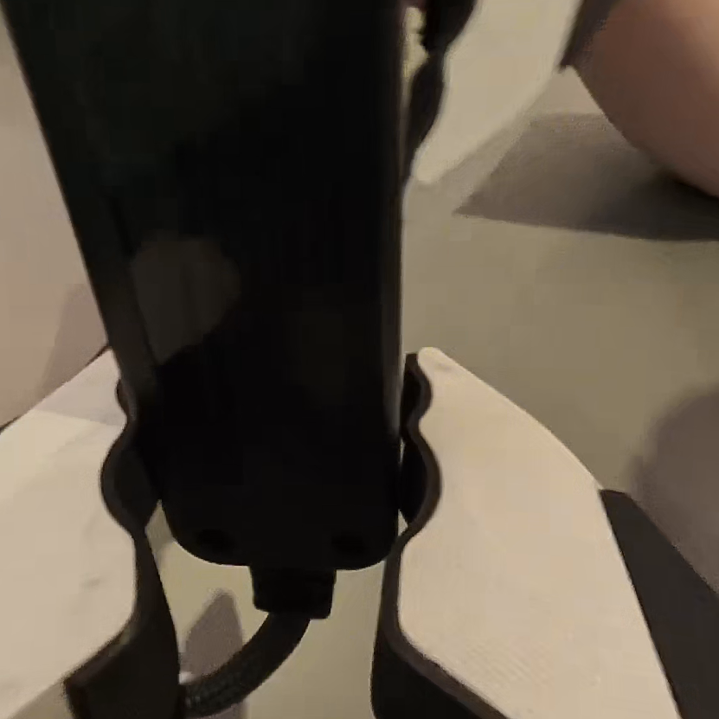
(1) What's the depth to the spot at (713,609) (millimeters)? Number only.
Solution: 78
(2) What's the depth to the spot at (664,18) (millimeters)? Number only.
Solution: 318
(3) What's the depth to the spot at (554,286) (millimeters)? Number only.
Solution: 363
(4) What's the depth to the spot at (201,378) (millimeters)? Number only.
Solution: 89
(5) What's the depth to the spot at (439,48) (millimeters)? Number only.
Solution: 152
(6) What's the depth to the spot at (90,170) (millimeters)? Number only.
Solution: 72
